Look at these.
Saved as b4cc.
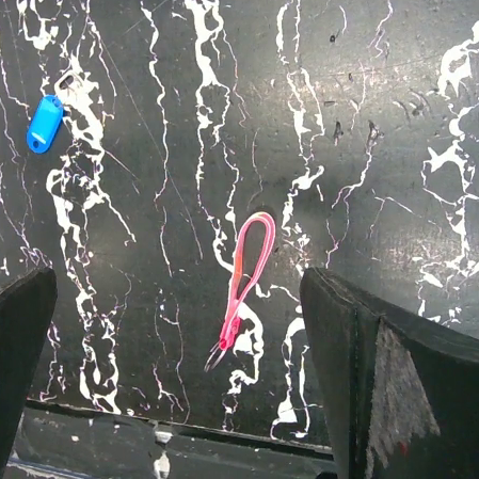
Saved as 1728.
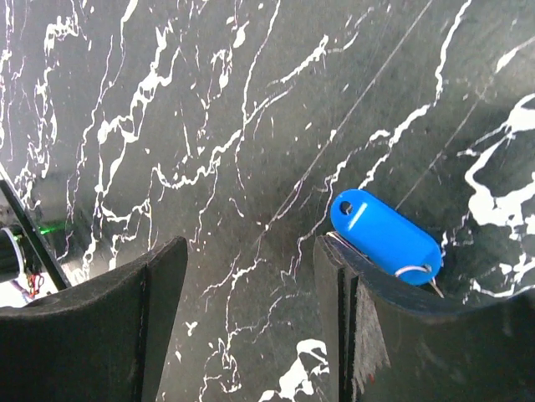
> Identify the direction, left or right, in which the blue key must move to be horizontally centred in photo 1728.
left
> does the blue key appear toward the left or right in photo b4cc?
left
